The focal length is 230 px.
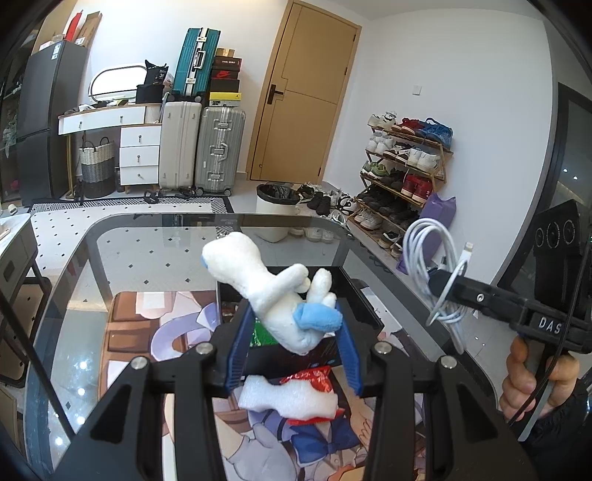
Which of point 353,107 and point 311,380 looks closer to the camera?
point 311,380

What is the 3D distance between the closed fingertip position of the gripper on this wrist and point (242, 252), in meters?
0.04

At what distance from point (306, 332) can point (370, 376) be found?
1.70 inches

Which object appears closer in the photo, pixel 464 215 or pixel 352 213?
pixel 464 215

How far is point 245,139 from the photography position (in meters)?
1.90

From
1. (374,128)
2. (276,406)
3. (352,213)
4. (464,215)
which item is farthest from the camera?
(352,213)

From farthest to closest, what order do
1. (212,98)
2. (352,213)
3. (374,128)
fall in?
(352,213) > (374,128) > (212,98)

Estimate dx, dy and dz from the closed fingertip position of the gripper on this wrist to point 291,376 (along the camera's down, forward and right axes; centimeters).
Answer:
(10.5, 8.5, -0.4)

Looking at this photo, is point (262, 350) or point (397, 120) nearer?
point (262, 350)

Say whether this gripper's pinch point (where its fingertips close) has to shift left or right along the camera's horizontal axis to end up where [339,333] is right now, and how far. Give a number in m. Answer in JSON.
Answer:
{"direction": "right", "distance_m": 0.021}

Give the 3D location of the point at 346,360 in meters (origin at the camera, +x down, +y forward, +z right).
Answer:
(0.048, 0.085, 0.022)

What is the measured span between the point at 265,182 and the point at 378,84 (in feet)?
4.79

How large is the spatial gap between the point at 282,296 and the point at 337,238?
0.51 meters

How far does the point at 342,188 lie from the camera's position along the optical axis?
2158 millimetres

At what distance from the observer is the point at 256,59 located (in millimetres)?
1473

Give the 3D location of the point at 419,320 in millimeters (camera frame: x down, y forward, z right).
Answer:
(135, 351, 226)

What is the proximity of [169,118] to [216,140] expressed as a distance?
0.39 m

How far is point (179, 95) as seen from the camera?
1.18 metres

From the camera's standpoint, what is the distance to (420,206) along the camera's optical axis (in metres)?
1.20

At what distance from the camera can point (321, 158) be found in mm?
2286

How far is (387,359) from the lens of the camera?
0.230ft

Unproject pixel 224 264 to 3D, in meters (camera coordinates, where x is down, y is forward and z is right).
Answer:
(0.010, 0.121, -0.039)

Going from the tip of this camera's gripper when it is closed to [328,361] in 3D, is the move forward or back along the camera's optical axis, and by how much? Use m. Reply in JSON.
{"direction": "forward", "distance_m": 0.091}

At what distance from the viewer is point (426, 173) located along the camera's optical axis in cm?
112.8

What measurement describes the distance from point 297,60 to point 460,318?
2300mm

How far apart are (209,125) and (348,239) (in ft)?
4.44

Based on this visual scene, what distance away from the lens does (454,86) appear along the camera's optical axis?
0.97 meters
